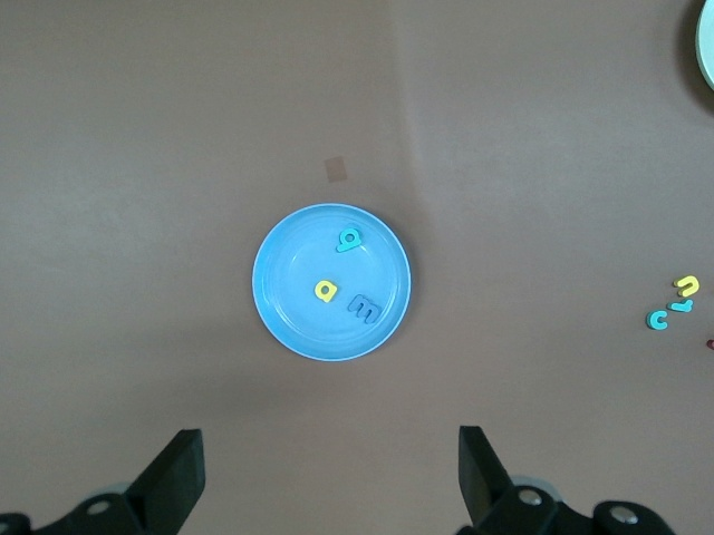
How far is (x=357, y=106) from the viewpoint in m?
0.541

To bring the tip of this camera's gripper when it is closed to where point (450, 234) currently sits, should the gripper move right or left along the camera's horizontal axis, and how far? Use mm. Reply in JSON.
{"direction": "right", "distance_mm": 125}

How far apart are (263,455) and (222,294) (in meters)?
0.225

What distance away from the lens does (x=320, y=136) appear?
545 mm

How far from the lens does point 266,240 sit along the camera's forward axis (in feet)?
1.739

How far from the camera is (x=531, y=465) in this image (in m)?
0.578

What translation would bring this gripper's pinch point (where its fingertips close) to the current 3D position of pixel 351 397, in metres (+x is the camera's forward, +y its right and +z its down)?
(0.410, -0.001, 0.104)

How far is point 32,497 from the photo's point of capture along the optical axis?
596 mm

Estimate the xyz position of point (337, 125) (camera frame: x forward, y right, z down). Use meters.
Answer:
(0.543, -0.029, -0.185)

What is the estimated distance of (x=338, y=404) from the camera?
22.66 inches

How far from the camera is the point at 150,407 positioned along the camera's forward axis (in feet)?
1.908

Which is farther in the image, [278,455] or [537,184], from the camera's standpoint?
[278,455]

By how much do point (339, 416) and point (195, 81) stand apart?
471mm

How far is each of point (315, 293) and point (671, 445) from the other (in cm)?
51.4

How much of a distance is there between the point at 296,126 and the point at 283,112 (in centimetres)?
2.4

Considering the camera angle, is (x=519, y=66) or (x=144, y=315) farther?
(x=144, y=315)

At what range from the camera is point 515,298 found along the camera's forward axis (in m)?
0.558

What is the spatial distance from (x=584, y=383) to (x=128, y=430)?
615 millimetres

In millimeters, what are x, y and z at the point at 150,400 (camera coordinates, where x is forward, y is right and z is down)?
(581, -285, 174)

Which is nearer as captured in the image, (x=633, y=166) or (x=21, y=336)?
(x=633, y=166)

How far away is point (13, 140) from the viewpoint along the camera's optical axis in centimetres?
55.4

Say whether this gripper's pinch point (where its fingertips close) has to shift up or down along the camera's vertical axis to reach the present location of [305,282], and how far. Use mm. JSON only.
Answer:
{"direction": "up", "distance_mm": 49}

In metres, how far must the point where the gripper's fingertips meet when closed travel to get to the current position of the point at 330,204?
0.394

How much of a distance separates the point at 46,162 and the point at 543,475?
77.7cm

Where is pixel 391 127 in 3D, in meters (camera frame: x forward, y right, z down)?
(0.542, 0.038, -0.182)
